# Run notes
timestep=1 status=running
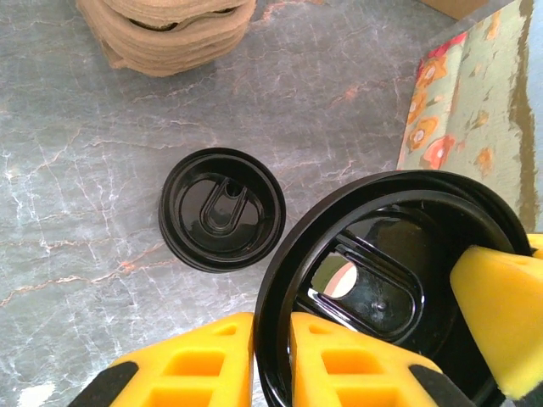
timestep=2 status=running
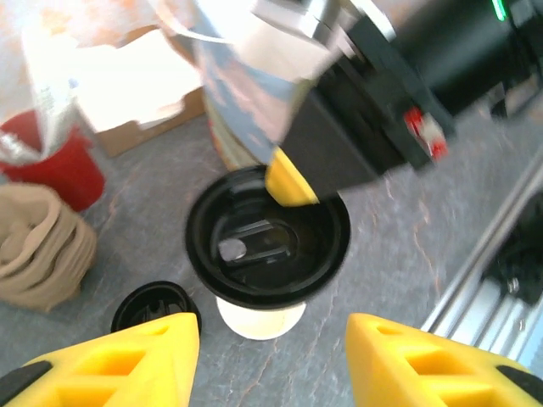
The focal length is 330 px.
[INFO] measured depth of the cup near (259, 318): 12.0 inches.
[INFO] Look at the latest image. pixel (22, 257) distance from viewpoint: 12.3 inches.
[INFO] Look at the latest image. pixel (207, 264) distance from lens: 6.8 inches.
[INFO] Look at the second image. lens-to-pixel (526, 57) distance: 5.3 inches.
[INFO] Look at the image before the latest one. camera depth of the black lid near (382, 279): 4.5 inches.
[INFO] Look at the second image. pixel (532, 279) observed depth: 17.6 inches.
